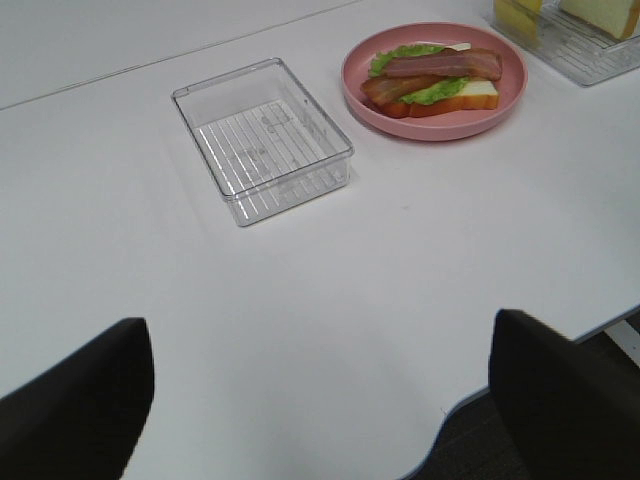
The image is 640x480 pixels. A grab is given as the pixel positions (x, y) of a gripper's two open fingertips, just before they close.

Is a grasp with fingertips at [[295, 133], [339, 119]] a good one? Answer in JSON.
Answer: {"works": true}

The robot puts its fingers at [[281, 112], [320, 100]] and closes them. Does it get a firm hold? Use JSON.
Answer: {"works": true}

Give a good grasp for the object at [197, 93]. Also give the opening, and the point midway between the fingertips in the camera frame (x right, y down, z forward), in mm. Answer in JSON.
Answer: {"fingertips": [[289, 122], [325, 107]], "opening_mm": 46, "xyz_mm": [-11, -115, 548]}

